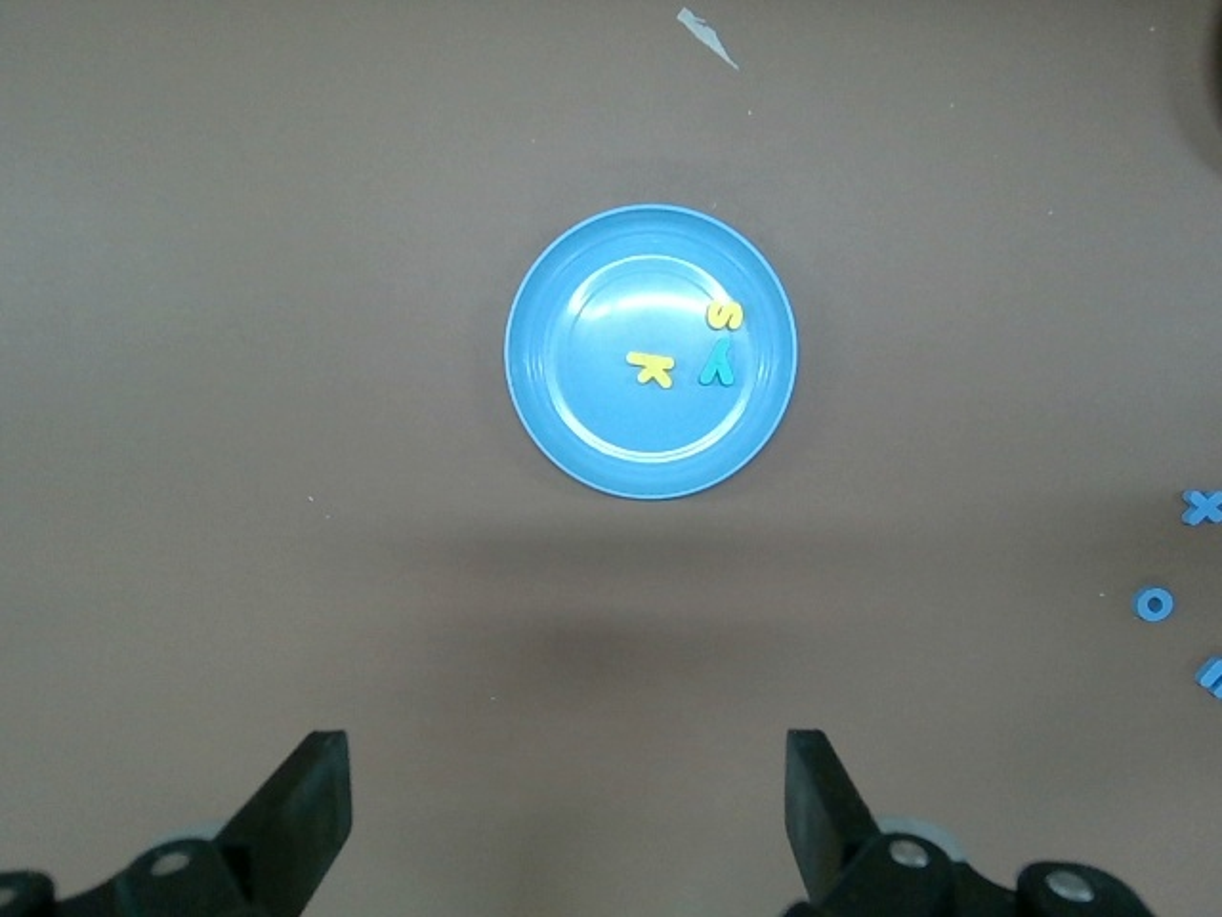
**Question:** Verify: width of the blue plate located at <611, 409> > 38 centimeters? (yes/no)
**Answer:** no

